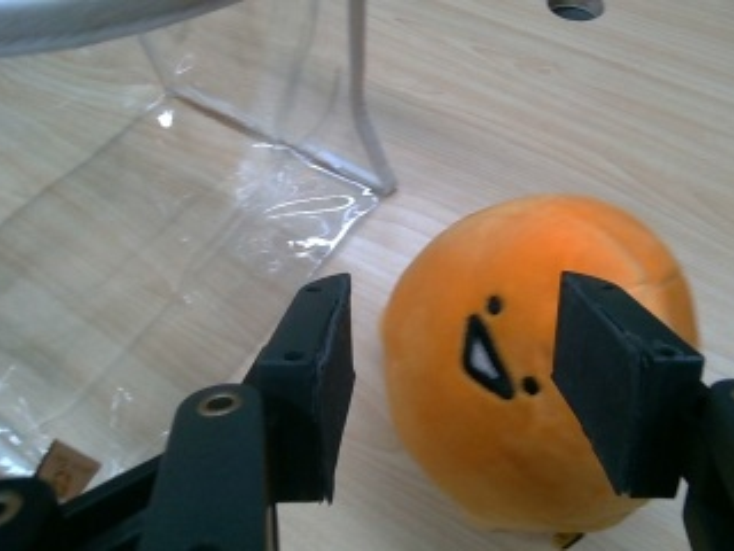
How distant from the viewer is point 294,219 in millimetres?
324

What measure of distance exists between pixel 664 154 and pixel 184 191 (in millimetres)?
327

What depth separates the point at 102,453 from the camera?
26.1 cm

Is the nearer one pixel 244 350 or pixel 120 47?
pixel 244 350

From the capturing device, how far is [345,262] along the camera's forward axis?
304 mm

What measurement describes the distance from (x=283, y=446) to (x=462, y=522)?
0.18 meters

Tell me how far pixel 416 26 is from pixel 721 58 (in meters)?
0.25

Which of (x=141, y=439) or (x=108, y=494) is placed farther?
(x=141, y=439)

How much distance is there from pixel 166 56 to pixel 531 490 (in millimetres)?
428

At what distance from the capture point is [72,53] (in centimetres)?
43.2

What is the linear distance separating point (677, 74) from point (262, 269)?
0.34 m

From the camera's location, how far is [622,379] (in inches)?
2.89

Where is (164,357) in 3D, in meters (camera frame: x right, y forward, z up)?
(-0.110, 0.284, -0.045)

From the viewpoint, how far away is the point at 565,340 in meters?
0.10

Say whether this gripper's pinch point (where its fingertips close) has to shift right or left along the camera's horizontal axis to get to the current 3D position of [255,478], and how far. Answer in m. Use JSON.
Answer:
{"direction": "left", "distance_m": 0.031}

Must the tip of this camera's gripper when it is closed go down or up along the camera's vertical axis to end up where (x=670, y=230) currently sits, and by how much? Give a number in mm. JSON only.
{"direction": "up", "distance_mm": 34}

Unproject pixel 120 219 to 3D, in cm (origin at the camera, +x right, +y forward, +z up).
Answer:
(-15.8, 33.7, 3.6)

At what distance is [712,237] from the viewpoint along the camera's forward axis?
0.947 ft

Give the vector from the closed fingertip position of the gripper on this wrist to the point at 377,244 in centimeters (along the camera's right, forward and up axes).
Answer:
(-1.2, 19.8, 2.6)

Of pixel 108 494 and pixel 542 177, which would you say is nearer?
pixel 108 494

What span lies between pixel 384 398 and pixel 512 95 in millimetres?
247

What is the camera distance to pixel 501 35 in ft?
1.32

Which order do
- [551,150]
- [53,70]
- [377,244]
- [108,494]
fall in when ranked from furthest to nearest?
[53,70]
[551,150]
[377,244]
[108,494]

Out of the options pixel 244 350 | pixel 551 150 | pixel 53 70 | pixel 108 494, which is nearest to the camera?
pixel 108 494

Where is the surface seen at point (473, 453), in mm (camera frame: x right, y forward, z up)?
(33, 153, -55)

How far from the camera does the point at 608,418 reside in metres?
0.08

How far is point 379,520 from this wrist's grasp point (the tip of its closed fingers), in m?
0.16
